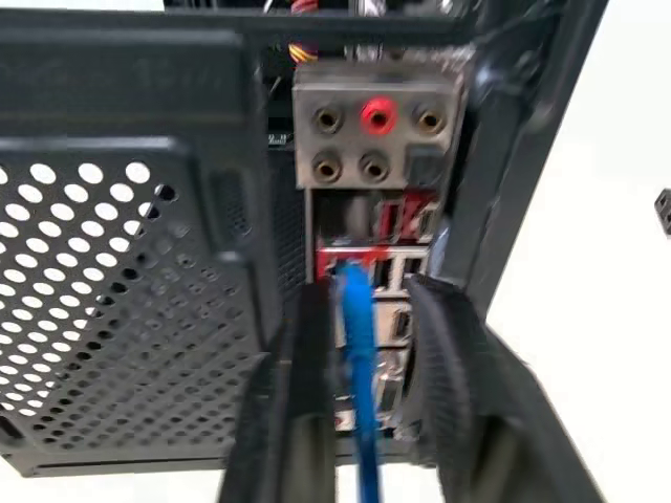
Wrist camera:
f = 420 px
Please tell me the depth of the point at (462, 259) as seen from the camera. No need to be exact. Don't use digits.
Answer:
Twelve centimetres
Give an estimate of the distance between the point at (392, 35) and the point at (84, 59). No need to be exact. Don't use digits.
Answer:
Six centimetres
Does the point at (48, 395) sit beyond the 9 centimetres mark from the camera?
Answer:
Yes
From where this photo was taken, how far away is the point at (370, 462)? No need to be exact. Don't use digits.
Answer:
Eight centimetres
Find the distance between the point at (392, 35) and the camera. No need to be exact. Don't use digits.
Answer:
Nine centimetres
From where this photo was taken, how far away is the point at (56, 95)? No need to be exact. Don't use digits.
Answer:
Eight centimetres
